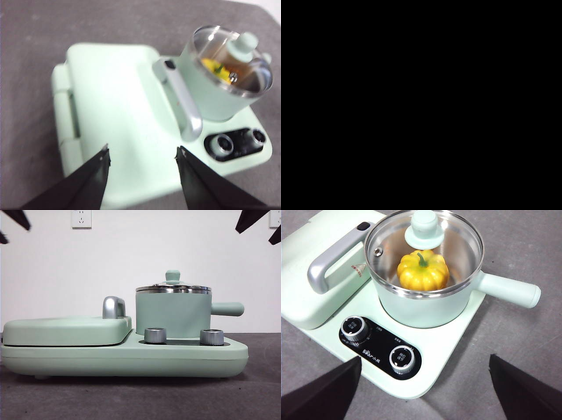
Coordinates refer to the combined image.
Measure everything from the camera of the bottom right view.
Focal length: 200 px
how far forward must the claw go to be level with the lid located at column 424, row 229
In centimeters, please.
Roughly 13.9 cm
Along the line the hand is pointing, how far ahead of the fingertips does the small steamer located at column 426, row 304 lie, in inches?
Roughly 4.9 in
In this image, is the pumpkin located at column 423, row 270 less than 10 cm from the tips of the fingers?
No
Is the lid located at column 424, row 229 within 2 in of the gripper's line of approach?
No
